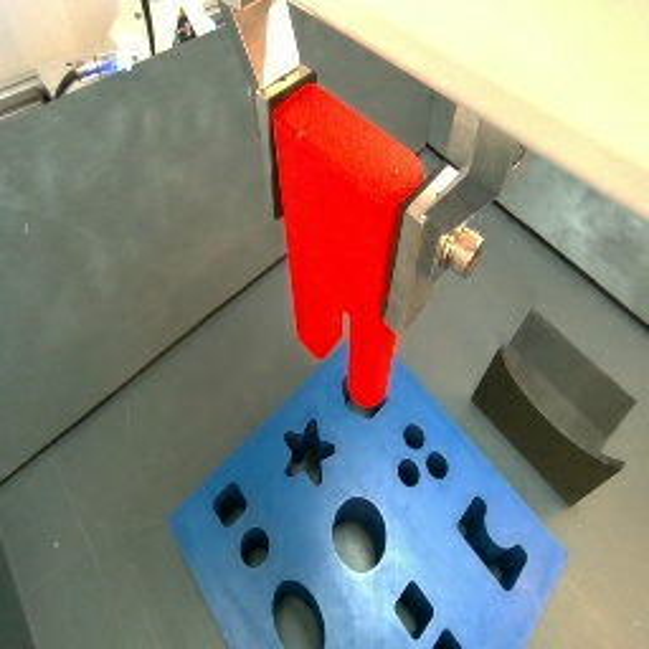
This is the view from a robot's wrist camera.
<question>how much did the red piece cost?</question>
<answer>i can't tell its price from a photo.</answer>
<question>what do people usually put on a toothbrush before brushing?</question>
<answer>toothpaste</answer>
<question>Give me the depth of the surface at (120, 313). Report lengths in centimeters.</question>
<answer>40.6 cm.</answer>
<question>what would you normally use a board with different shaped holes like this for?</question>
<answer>fitting matching shapes into holes</answer>
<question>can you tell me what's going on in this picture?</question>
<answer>a gripper is holding a red piece with two prongs above a blue board full of shaped holes, with a dark curved block lying off to the side.</answer>
<question>Between the surface at (181, 363) and the surface at (155, 508), what's closest to the camera?</question>
<answer>The surface at (155, 508).</answer>
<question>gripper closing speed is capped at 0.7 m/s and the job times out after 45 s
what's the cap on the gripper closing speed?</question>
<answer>0.7 m/s</answer>
<question>Range to the blue board at (285, 503)? Report lengths in centimeters.</question>
<answer>32.5 cm.</answer>
